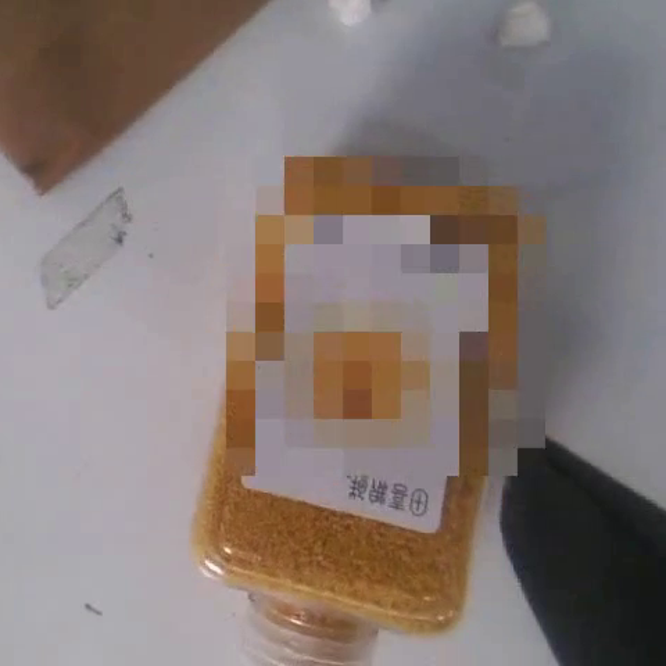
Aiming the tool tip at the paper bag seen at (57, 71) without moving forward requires 6.3 cm left and 6.3 cm up.
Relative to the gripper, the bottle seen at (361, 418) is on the right.
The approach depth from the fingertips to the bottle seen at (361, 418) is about 6.9 cm.
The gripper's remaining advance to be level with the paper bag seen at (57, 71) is 15.0 cm.
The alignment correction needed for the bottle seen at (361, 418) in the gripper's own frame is 3.5 cm right and 2.7 cm down.
